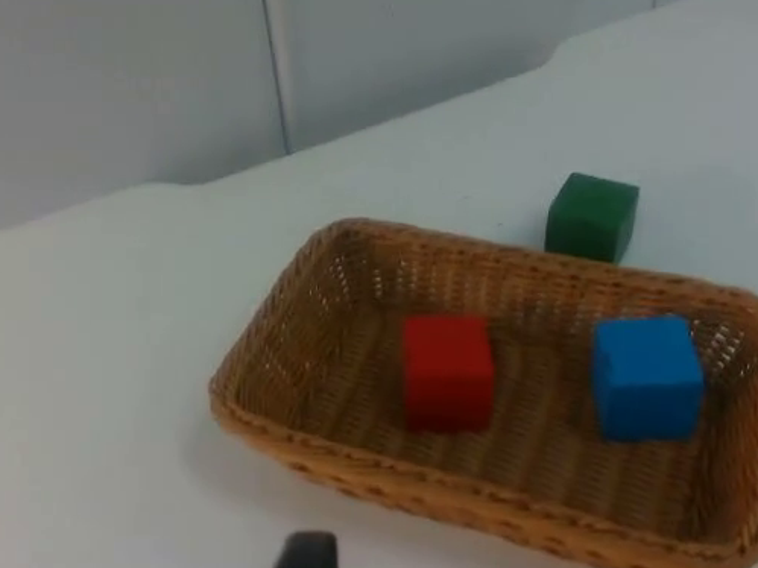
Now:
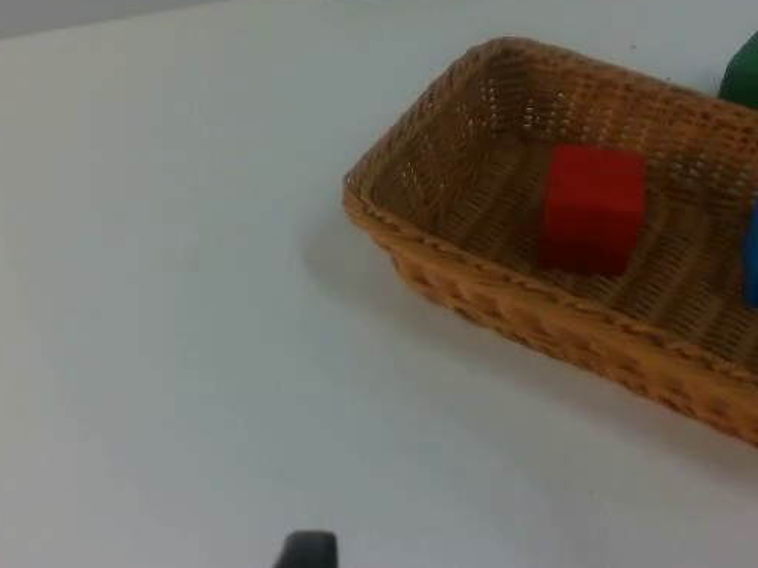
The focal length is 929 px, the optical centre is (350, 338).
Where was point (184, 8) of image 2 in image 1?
[36, 219]
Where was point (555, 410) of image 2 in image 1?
out of view
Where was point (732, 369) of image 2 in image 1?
[595, 522]
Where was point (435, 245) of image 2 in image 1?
[304, 441]
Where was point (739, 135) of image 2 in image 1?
[567, 282]
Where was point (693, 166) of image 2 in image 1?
[533, 312]
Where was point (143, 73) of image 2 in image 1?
[2, 292]
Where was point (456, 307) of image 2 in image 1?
[337, 487]
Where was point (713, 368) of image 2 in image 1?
[578, 524]
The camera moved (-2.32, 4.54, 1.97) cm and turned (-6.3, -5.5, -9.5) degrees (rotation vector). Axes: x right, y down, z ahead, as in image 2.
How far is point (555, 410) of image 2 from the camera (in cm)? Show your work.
Match in image 1: out of view, so can't triangulate
Estimated depth ≈ 47.6 cm
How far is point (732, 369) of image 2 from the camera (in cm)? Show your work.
Match in image 1: (595, 522)
Lens distortion: small
With the camera's turn undone = (595, 522) rotated by (6.3, 5.5, 9.5) degrees = (661, 467)
Disparity in y = 467 − 369 = 98 px
Pixels from centre = 467 − 338 = 129 px
Depth = (focal length × move down − pixels from centre × move ahead) ÷ disparity = (929 × 4.54 − 129 × 1.97) ÷ 98 = (4217.66 − 254.13) ÷ 98 = 3963.53 ÷ 98 = 40.4 cm
